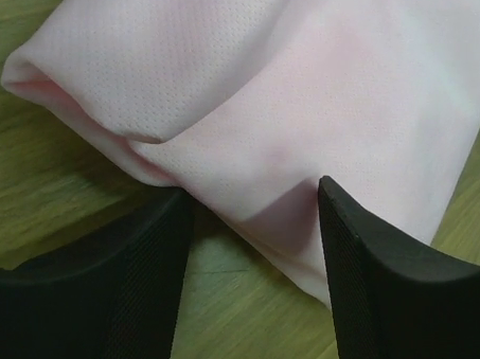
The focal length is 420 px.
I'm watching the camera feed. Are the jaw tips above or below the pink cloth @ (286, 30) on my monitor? Below.
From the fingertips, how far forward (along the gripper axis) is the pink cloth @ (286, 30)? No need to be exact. 5 cm.
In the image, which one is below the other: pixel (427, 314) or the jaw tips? Pixel (427, 314).
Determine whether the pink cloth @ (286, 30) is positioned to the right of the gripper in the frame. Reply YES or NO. YES
